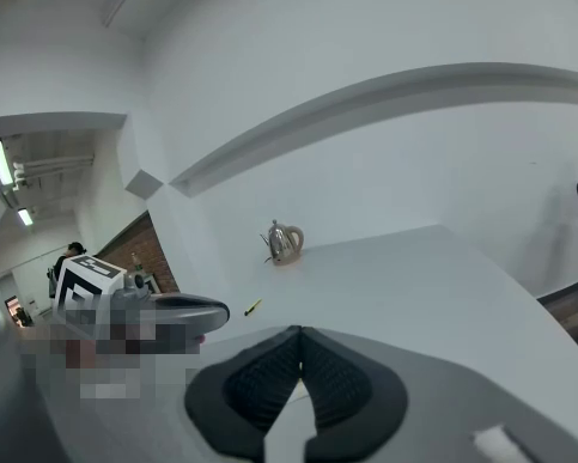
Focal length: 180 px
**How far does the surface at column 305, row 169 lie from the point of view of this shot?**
0.94 m

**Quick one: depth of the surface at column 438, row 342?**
0.23 m

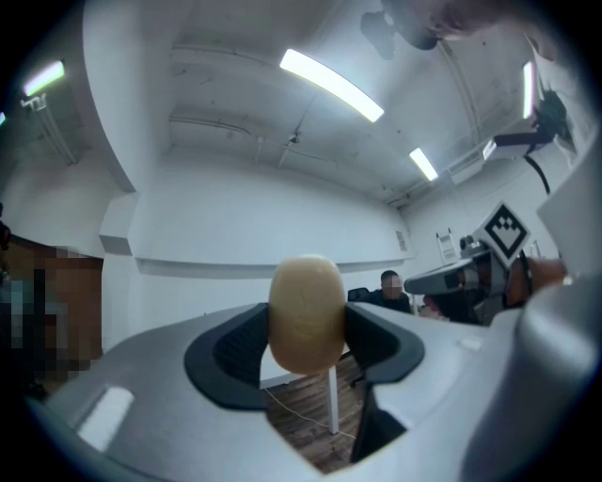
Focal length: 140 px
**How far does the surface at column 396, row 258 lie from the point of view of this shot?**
2.86 m

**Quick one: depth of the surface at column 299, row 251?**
1.77 m

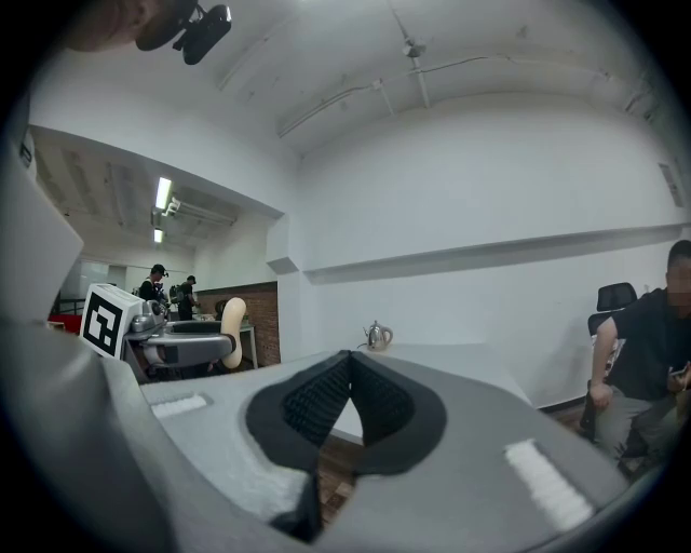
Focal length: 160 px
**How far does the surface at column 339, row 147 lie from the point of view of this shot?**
1.60 m

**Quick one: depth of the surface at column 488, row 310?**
0.96 m

